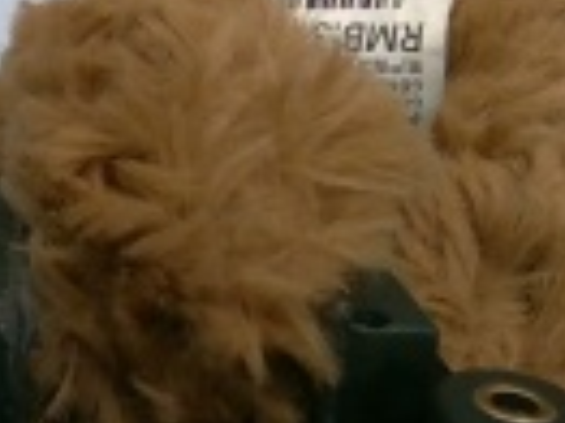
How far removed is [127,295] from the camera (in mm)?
78

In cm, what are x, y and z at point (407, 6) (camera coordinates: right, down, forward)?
(1.5, -2.6, 12.7)

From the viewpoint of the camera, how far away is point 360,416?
0.078m

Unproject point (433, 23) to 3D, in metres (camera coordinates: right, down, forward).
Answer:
(0.018, -0.024, 0.126)

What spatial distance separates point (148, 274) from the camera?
0.257 feet

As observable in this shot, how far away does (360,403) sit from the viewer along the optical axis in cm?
7.8

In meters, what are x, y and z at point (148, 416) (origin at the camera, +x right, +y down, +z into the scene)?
(-0.011, 0.017, 0.079)

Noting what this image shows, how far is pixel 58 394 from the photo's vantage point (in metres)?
0.078

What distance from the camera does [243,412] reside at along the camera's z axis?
0.080m

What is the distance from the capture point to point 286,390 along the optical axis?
0.080 m

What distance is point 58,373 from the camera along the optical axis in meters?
0.079

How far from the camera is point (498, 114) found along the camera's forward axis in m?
0.126
